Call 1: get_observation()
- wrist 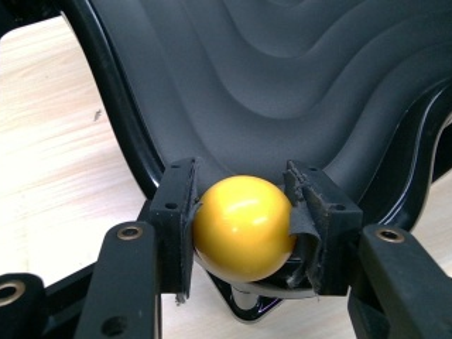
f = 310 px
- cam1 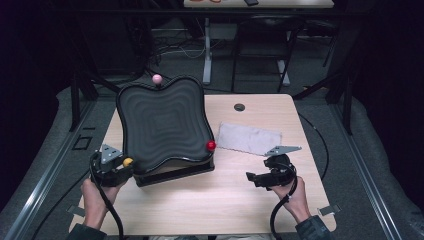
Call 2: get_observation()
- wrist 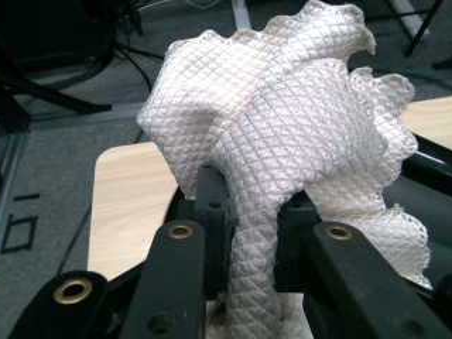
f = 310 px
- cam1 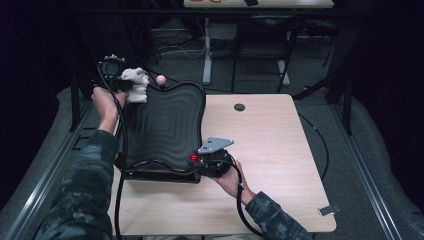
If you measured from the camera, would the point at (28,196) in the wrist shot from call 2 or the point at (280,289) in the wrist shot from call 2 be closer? point at (280,289) in the wrist shot from call 2
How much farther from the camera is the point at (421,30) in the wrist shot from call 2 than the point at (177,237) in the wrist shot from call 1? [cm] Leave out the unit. 112.0
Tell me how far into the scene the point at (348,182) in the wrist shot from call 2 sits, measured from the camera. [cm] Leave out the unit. 9.9
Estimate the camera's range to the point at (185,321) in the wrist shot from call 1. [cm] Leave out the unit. 20.2
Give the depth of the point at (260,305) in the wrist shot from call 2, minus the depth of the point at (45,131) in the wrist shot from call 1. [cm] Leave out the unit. -22.2
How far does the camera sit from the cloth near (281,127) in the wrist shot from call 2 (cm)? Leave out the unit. 8.6
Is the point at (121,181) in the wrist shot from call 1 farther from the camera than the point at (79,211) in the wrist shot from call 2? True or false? false
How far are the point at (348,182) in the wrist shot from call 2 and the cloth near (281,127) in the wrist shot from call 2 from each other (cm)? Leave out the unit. 3.1
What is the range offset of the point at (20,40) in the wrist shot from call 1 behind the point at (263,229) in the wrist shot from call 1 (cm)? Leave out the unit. 31.1
